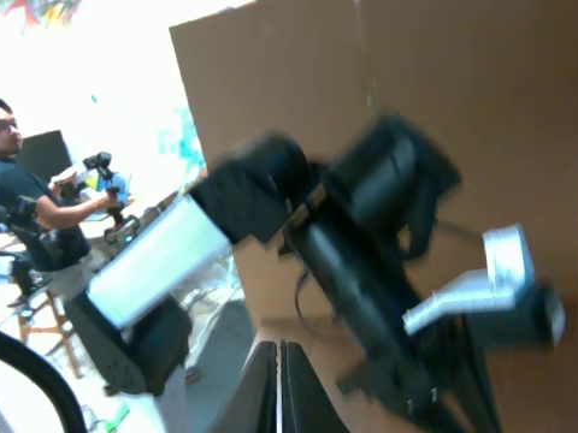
Input: distance from camera to pixel [104, 117]?
a) 1.42 meters b) 0.77 meters c) 2.65 meters
Output: c
Input: Compute the depth of pixel [102, 359] in camera coordinates.
a) 0.77 meters b) 0.39 meters
Output: b
Input: Roughly how much farther back than pixel [399, 178] is pixel [88, 135]?
a) 9.49 meters b) 4.83 meters c) 2.46 meters
Output: c
Input: I'd like the distance from the camera to pixel [108, 25].
a) 2.44 meters b) 1.12 meters
Output: a
